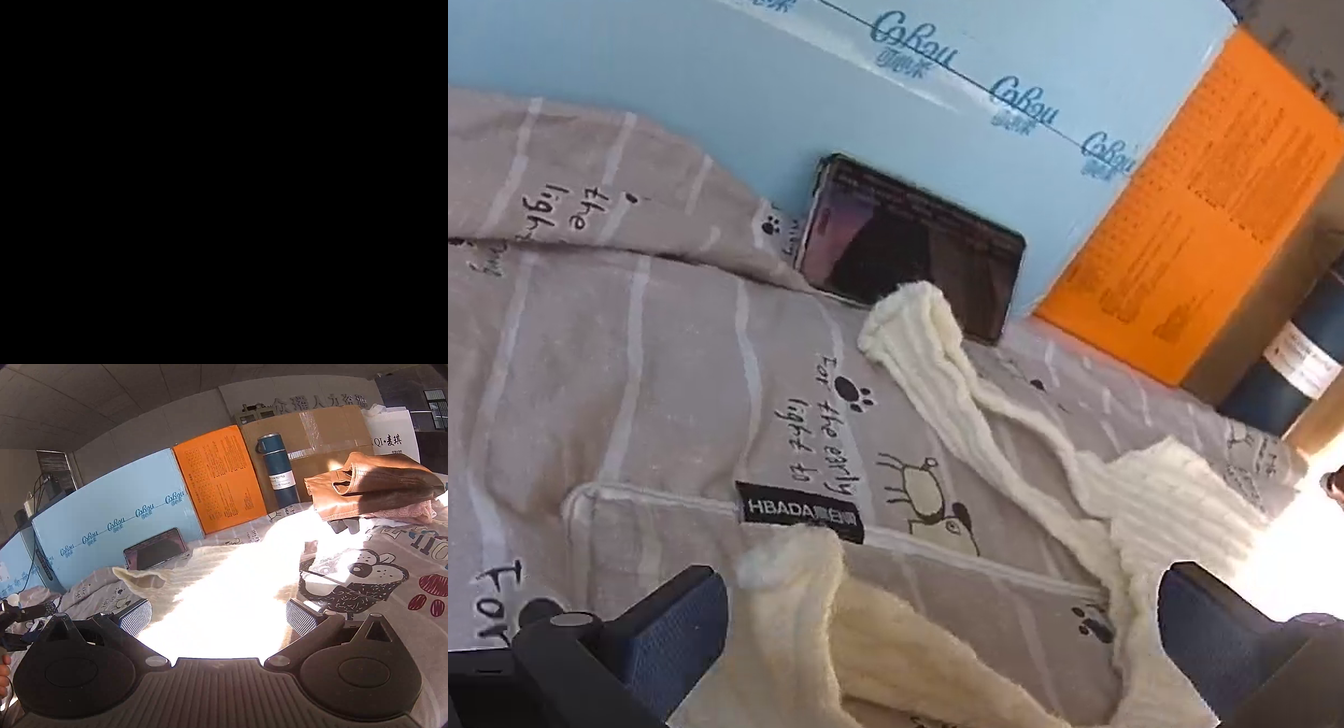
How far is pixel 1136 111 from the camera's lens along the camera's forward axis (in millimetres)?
486

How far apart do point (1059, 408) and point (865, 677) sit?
0.273 metres

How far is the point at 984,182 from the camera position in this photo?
470mm

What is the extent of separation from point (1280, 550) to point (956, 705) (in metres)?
0.317

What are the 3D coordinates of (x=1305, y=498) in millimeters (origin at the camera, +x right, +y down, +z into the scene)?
(294, 96, 520)

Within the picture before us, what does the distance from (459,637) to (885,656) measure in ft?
0.340

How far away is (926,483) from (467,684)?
0.789ft

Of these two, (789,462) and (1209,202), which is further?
(1209,202)

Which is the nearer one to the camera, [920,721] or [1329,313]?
[920,721]

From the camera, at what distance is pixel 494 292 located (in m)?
0.250

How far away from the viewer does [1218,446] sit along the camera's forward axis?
575mm

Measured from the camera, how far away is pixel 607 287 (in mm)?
290

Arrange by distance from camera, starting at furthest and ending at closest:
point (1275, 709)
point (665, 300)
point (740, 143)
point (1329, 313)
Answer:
point (1329, 313)
point (740, 143)
point (665, 300)
point (1275, 709)

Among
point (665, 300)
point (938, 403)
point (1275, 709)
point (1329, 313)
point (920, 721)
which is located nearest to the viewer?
point (1275, 709)

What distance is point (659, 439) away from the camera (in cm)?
24.1

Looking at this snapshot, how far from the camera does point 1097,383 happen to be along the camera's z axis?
534 mm

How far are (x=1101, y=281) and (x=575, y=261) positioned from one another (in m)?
0.440

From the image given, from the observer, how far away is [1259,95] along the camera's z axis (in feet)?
1.822

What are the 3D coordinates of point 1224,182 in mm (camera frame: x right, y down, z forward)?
(259, -146, 591)

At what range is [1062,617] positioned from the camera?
0.927 feet

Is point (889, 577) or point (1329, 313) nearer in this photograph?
point (889, 577)

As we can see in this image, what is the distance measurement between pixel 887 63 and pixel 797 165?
0.070 metres

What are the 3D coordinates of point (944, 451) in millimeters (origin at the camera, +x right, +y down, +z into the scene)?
(20, 37, 337)
